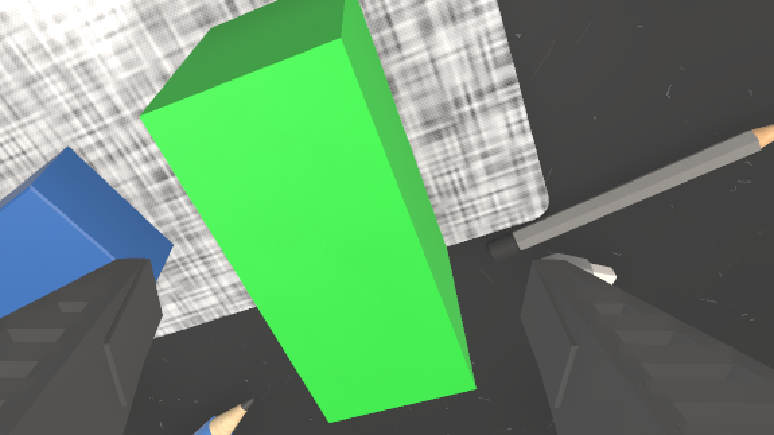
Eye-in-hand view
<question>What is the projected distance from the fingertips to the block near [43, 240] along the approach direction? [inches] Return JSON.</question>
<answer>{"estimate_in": 3.7}</answer>
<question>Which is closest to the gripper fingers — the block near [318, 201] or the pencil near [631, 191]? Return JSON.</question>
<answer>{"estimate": "block"}</answer>
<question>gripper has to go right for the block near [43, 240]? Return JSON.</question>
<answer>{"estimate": false}</answer>
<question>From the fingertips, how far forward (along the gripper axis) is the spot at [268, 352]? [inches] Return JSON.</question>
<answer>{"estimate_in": 5.1}</answer>
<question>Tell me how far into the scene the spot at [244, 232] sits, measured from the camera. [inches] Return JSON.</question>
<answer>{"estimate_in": 6.1}</answer>
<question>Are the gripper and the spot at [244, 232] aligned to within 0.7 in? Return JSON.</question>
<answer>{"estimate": false}</answer>
